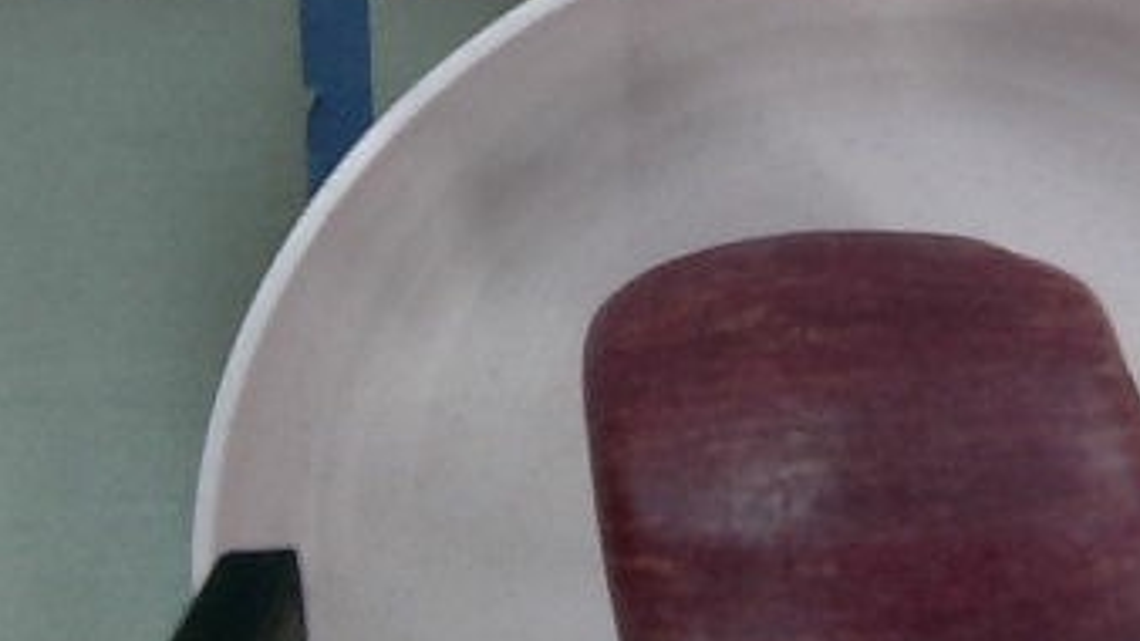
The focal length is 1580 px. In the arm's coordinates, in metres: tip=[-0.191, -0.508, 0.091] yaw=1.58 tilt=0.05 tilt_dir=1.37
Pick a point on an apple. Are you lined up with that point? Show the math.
Apple: at (878, 592)
Where the gripper would land: (772, 583)
Gap right in the image ≈ 0.011 m
Gap up in the image ≈ -0.001 m
Image right, in the arm's axes = (cos(yaw), sin(yaw)) = (cos(1.58), sin(1.58)) = (-0.009, 1.000)
Image up, in the arm's axes = (-sin(yaw), cos(yaw)) = (-1.000, -0.009)
Move = gap right * image right + gap up * image up = 0.011 * (-0.009, 1.000) + (-0.001) * (-1.000, -0.009) = (0.001, 0.011) m
Goal = tip + move = (-0.191, -0.508) + (0.001, 0.011) = (-0.190, -0.497) m
Distance to move = sqrt(0.001^2 + 0.011^2) = 0.011 m
Lined up (within 0.02 m)? 0.011 < 0.02, so yes
